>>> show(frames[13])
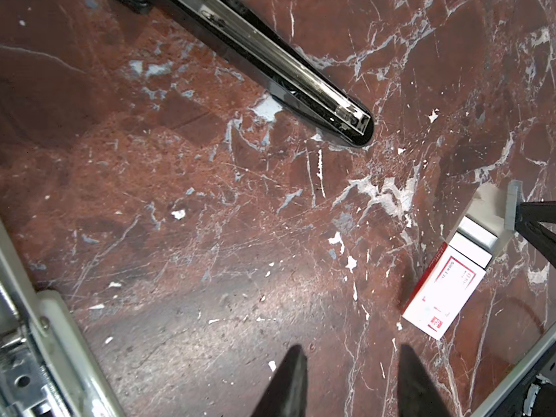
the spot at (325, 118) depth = 20.2 centimetres
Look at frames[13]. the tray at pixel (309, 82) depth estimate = 19.4 centimetres
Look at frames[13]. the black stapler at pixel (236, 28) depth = 17.5 centimetres
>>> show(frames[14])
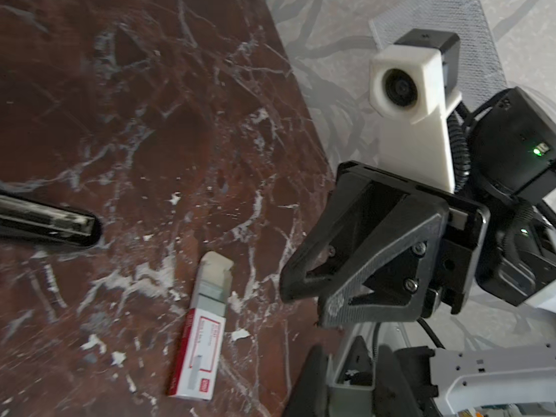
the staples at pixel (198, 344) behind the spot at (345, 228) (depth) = 15.8 centimetres
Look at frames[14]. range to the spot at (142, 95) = 39.0 centimetres
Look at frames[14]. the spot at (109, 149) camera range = 34.6 centimetres
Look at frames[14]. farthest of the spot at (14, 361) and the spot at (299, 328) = the spot at (299, 328)
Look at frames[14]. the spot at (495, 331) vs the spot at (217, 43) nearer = the spot at (217, 43)
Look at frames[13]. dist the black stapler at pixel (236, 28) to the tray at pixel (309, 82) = 4.7 centimetres
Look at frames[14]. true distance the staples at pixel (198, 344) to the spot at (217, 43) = 38.4 centimetres
